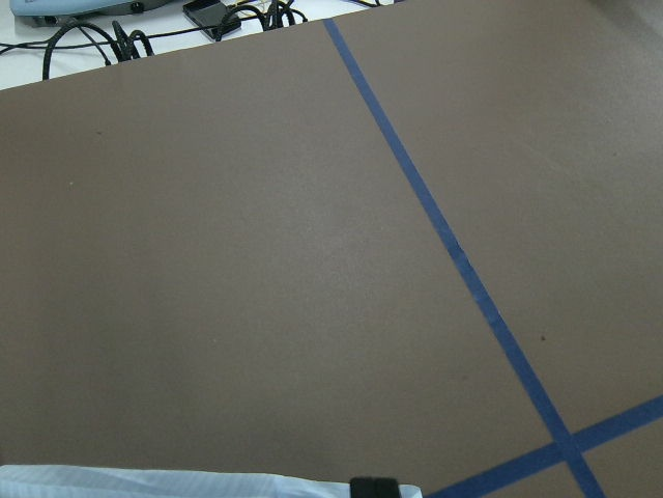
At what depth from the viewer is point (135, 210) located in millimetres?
336

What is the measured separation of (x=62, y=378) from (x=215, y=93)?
245 millimetres

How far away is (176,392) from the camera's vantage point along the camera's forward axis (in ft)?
0.877

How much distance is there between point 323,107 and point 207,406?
0.245 m

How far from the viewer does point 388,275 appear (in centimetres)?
30.8

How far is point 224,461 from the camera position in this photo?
248 millimetres

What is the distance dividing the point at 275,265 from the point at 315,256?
0.027m

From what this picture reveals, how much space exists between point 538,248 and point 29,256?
33.7 centimetres

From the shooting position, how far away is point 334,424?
258 millimetres

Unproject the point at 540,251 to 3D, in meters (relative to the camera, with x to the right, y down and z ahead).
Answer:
(0.137, 0.003, 0.317)

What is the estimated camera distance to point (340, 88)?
402mm

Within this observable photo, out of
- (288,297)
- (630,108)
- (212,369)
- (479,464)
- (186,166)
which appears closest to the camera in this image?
(479,464)

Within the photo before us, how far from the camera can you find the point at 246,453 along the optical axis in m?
0.250

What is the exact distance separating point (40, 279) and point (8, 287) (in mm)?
20

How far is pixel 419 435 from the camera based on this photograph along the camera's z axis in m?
0.256

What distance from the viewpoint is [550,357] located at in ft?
0.916

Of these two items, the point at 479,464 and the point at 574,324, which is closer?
the point at 479,464

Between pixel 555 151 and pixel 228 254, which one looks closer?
pixel 228 254

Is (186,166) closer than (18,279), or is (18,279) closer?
(18,279)

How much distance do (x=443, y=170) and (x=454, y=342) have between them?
0.134 m

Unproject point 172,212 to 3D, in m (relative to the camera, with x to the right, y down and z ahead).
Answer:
(-0.112, -0.025, 0.335)

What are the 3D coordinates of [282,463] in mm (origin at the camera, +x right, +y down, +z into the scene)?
(-26, 111, 248)

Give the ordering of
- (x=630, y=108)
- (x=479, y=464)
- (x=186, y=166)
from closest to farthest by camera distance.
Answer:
(x=479, y=464) → (x=186, y=166) → (x=630, y=108)
